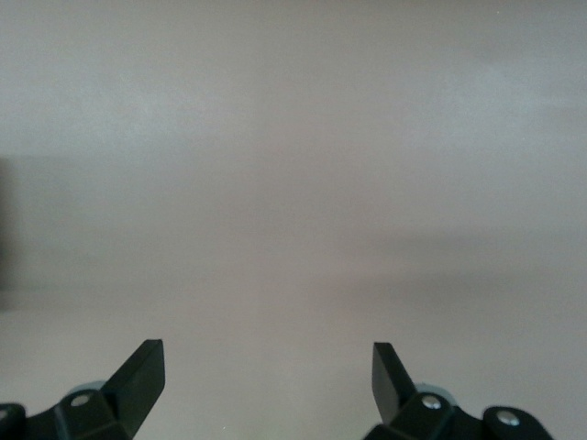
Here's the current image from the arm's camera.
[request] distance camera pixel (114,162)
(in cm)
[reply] 55.0 centimetres
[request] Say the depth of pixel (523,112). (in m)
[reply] 0.552 metres
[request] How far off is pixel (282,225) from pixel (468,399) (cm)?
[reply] 45.8 centimetres
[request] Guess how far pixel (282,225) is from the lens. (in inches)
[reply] 22.5 inches
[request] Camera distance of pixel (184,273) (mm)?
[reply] 581 millimetres
